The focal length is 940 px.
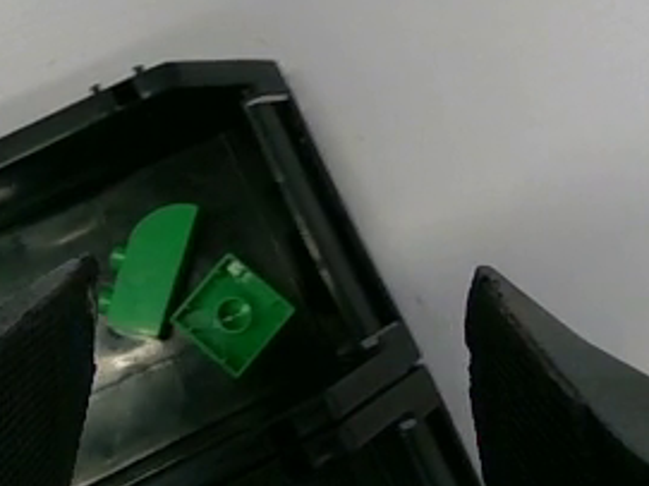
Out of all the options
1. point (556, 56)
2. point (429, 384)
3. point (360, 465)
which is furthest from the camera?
point (556, 56)

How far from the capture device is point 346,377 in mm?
292

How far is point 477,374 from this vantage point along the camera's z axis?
0.466 ft

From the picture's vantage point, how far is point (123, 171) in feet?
1.143

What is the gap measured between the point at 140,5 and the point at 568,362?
29.9 centimetres

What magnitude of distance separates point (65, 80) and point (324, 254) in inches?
5.04

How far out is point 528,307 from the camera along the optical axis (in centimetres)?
12.6

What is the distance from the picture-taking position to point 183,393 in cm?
34.8

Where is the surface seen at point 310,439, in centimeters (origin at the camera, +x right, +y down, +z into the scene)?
(-0.4, 5.6, 27.6)

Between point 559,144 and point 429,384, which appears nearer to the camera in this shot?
point 429,384

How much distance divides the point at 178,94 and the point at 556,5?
0.562ft

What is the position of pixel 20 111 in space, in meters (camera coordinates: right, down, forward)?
(-0.118, -0.051, 0.358)

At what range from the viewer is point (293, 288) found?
0.354 m

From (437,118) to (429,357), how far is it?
93 mm

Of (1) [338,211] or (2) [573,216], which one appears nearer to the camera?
(1) [338,211]

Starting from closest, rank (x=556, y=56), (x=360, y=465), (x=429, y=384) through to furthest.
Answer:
(x=429, y=384)
(x=360, y=465)
(x=556, y=56)

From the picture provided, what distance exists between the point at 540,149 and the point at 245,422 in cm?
15.5

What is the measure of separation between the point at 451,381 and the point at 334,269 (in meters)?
0.076

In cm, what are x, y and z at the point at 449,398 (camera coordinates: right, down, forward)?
(4.7, 5.8, 36.0)

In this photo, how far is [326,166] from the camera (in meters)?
0.364

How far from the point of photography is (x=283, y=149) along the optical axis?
1.070 ft

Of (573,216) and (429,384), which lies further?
(573,216)

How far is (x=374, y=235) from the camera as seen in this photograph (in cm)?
36.3
